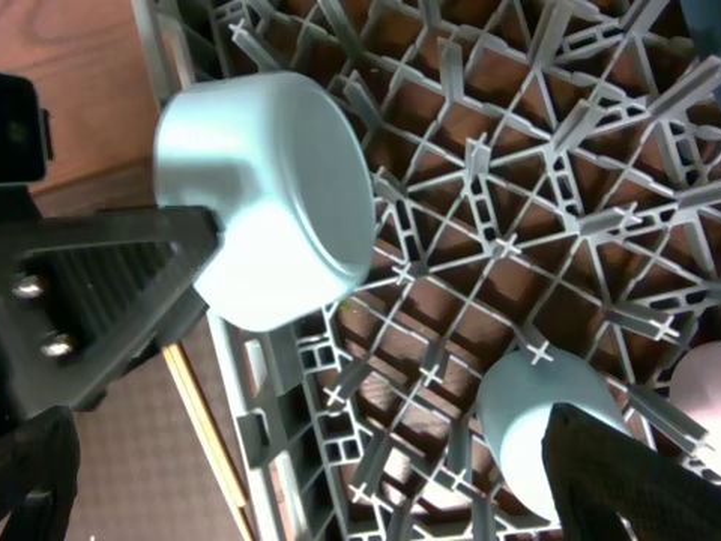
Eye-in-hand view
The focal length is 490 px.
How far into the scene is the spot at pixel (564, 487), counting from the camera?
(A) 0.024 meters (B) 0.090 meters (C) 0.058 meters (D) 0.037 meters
(B)
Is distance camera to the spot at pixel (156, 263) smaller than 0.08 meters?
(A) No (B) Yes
(A)
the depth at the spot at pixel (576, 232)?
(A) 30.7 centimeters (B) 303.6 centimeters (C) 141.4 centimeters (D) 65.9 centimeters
(A)
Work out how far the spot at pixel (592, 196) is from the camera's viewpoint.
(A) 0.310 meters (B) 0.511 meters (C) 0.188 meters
(A)
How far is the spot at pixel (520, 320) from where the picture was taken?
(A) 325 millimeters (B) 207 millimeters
(A)
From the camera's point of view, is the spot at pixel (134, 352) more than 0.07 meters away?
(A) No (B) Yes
(B)
